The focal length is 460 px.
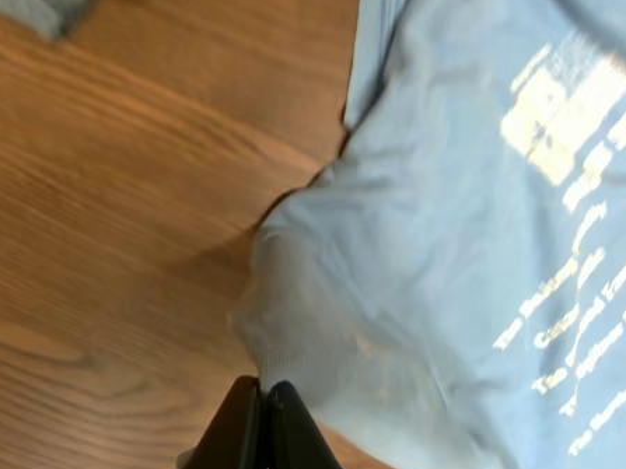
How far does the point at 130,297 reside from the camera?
0.257 metres

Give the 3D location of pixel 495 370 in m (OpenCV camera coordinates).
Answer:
(0.111, 0.084, 0.291)

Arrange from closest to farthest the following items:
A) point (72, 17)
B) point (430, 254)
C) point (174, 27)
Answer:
point (72, 17)
point (174, 27)
point (430, 254)

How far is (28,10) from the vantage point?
20.7 centimetres

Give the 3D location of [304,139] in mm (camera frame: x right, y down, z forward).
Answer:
(-6, -55, 265)

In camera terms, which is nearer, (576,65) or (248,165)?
(248,165)

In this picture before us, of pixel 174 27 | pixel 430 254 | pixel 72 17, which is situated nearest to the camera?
pixel 72 17

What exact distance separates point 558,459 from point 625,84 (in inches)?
9.26

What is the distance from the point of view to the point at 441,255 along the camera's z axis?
0.282 metres

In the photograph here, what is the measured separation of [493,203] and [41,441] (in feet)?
1.008

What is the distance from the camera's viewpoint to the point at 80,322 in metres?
0.254

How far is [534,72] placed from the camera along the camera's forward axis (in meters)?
0.281

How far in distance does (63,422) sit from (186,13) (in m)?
0.250

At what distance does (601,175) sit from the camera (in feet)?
0.958

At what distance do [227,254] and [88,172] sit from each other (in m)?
0.092

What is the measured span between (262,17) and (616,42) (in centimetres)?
21.0

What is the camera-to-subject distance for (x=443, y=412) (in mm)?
283

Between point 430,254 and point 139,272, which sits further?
point 430,254

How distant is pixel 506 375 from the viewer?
29.2 centimetres

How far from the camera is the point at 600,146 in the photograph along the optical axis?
0.953 ft

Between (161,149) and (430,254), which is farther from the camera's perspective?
(430,254)

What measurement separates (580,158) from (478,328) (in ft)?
0.391

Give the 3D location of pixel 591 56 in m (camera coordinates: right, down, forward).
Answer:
(0.164, -0.105, 0.286)
